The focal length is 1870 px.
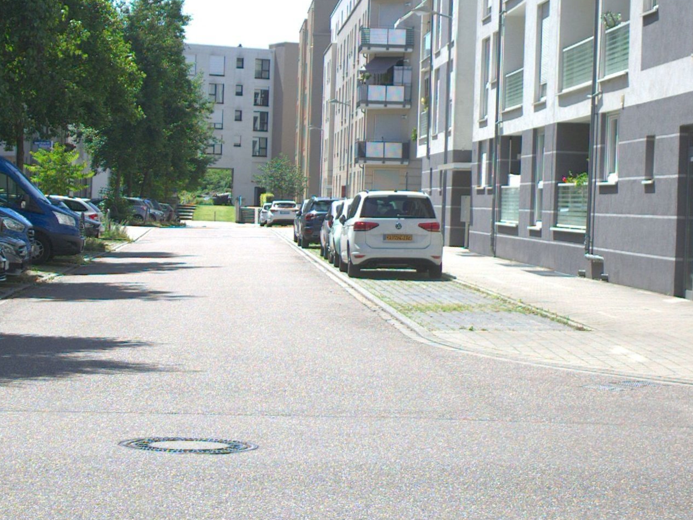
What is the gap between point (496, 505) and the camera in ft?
29.6

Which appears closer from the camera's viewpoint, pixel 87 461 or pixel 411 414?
pixel 87 461

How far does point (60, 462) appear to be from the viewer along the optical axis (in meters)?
9.64

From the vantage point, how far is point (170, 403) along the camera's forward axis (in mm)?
13029

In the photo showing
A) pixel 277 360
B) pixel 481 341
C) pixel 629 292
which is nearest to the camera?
pixel 277 360

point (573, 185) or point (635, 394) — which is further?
point (573, 185)

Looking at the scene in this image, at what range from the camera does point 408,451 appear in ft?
34.6

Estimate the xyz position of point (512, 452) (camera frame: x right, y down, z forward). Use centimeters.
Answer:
(93, 108, 1060)

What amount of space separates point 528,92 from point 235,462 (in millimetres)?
38693

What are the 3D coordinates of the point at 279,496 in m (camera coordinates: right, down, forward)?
(-0.32, 1.13, 9.05)

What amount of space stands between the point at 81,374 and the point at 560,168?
2877 cm

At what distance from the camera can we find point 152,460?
9742 millimetres

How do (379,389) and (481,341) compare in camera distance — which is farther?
(481,341)

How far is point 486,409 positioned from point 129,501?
4897 millimetres

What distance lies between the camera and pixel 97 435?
10.9m

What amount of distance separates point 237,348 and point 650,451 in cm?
777

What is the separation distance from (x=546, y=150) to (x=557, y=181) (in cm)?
86

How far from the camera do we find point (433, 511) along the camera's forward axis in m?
8.74

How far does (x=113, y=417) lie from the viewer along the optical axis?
12.1 m

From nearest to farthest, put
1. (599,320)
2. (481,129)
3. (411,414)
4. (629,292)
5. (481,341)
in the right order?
(411,414) < (481,341) < (599,320) < (629,292) < (481,129)

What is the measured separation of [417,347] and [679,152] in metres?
12.5

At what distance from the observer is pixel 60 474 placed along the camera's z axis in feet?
30.6

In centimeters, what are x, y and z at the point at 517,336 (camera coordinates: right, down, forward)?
(183, 82, 2005)
